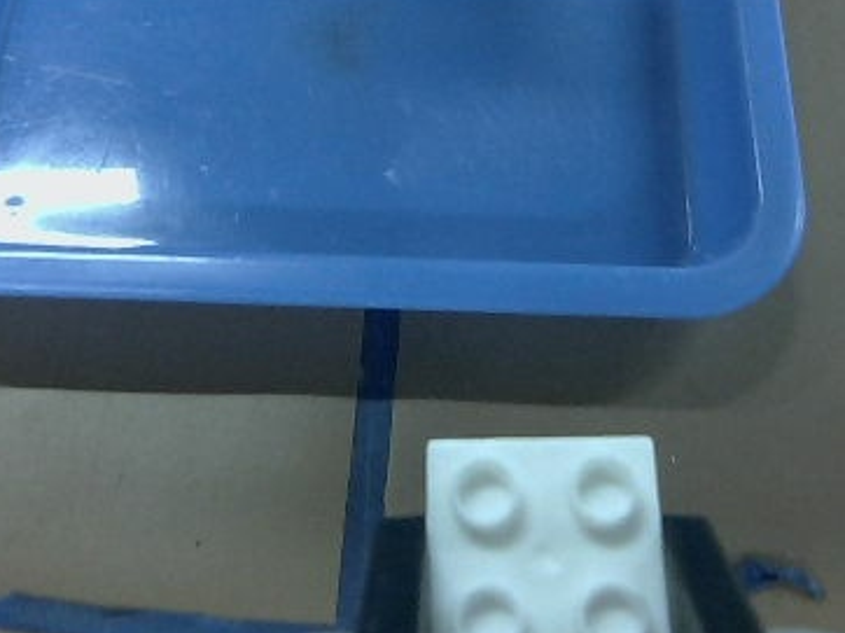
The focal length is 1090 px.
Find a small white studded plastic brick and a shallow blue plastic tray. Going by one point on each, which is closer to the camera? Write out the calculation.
Small white studded plastic brick: pixel (542, 526), depth: about 14.8 cm
Shallow blue plastic tray: pixel (449, 64), depth: about 35.0 cm
Depths: 14.8 < 35.0
Closer: small white studded plastic brick
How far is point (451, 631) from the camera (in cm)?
14.3
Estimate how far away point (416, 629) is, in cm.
12.7
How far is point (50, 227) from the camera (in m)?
0.32
